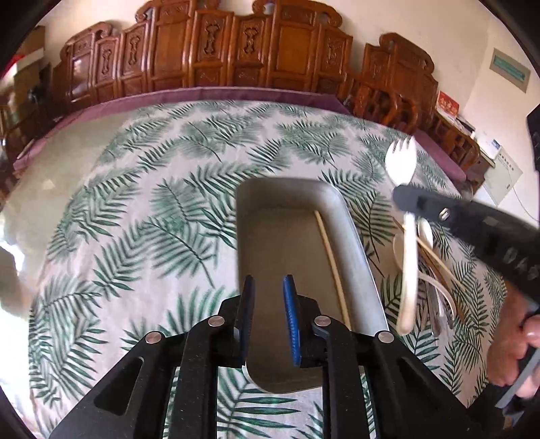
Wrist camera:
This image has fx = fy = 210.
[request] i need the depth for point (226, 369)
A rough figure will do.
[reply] ~6 inches
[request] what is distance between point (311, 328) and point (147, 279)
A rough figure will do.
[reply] ~7 inches
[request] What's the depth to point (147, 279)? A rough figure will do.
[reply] ~7 inches
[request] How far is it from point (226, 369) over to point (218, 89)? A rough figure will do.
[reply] ~44 inches
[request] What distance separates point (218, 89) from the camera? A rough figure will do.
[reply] ~34 inches
